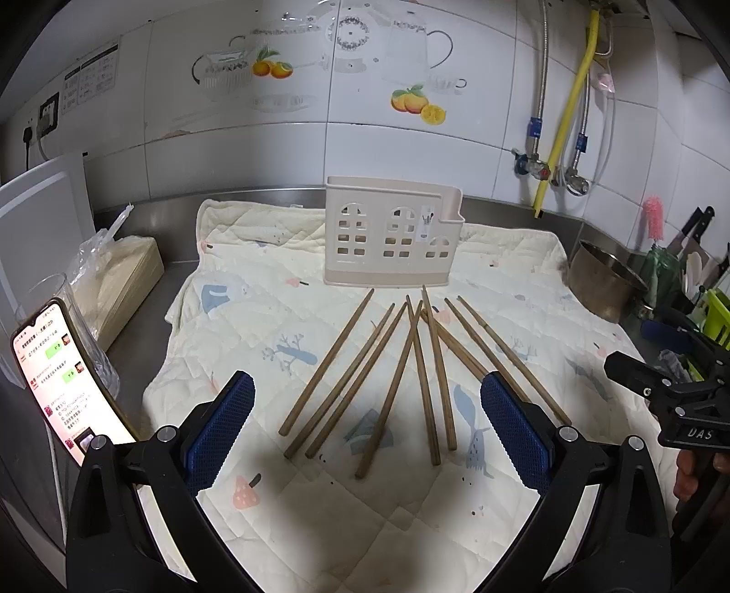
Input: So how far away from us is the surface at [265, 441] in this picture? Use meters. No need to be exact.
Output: ~0.20 meters
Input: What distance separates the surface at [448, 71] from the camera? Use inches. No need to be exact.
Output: ~14 inches
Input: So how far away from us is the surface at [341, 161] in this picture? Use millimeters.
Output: ~425 millimeters
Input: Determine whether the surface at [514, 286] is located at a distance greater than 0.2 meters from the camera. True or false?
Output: true
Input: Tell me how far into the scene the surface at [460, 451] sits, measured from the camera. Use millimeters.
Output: ~204 millimeters
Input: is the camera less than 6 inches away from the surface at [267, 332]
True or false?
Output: false
